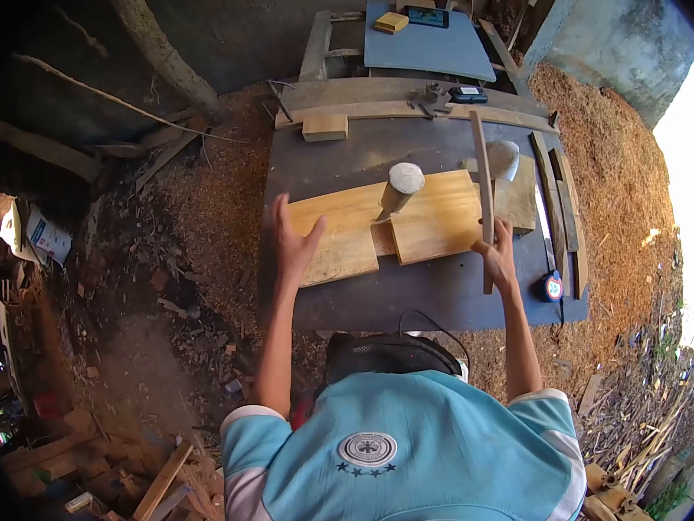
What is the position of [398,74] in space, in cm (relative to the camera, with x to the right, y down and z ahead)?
(15.3, -58.8, 68.1)

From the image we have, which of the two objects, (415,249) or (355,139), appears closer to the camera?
(415,249)

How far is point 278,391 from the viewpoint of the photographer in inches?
13.66

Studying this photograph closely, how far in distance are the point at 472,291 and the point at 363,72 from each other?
68.5 centimetres

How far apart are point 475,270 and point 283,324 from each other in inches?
15.51

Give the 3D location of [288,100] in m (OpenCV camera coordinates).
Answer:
(-0.161, -0.430, 0.616)

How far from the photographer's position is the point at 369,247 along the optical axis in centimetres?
48.4

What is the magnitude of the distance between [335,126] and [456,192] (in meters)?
0.299

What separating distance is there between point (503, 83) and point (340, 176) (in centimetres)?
67.9

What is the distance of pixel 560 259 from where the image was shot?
47.9cm

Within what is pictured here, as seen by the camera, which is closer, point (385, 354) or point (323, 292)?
point (385, 354)

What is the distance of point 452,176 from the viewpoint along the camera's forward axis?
1.601ft

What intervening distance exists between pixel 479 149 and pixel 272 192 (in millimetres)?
429

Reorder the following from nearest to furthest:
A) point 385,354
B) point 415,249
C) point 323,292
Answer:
point 385,354, point 415,249, point 323,292

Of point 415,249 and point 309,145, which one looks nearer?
point 415,249

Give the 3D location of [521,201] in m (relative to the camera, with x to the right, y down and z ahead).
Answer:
(0.376, -0.131, 0.477)

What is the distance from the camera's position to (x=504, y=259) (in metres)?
0.372

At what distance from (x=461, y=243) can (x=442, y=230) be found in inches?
1.80

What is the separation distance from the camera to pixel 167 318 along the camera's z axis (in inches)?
52.18

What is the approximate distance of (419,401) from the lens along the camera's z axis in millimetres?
284

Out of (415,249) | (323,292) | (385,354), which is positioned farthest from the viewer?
(323,292)

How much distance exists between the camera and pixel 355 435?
227 millimetres

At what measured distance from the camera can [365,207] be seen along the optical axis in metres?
0.483
